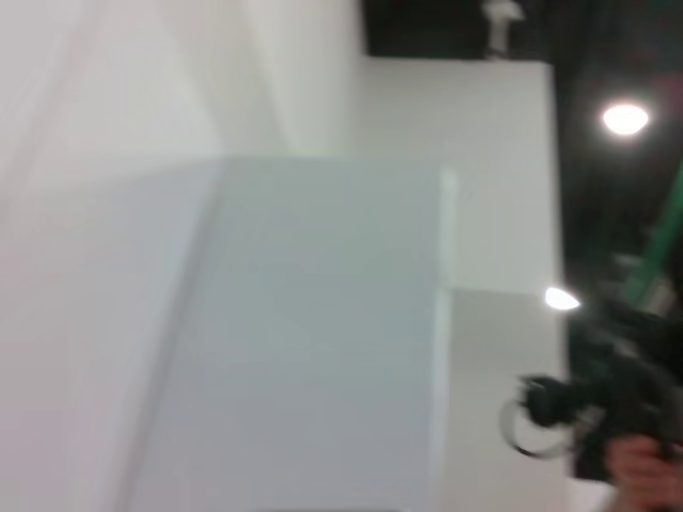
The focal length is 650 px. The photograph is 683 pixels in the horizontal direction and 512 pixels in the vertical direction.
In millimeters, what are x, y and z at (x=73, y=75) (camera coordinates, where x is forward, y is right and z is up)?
(522, -208, 146)

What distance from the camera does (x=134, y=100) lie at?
612mm

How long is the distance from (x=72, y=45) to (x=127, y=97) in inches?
3.37

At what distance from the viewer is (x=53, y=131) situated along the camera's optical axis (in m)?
0.508

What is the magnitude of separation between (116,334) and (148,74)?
25.0 cm

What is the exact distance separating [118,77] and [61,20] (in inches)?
3.34

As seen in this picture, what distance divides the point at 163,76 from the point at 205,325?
0.256m

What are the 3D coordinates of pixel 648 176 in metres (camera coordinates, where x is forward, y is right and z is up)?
(2.594, 1.240, 0.326)

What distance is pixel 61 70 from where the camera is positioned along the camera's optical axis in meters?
0.509

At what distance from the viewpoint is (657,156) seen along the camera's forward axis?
2.533m

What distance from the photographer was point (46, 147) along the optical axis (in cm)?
50.1

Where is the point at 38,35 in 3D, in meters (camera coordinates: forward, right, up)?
(0.481, -0.216, 0.164)

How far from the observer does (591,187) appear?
274.2 centimetres

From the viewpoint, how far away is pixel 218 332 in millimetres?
661

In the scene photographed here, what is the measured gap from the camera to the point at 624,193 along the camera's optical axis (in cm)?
269.4

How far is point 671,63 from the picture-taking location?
229.2 cm
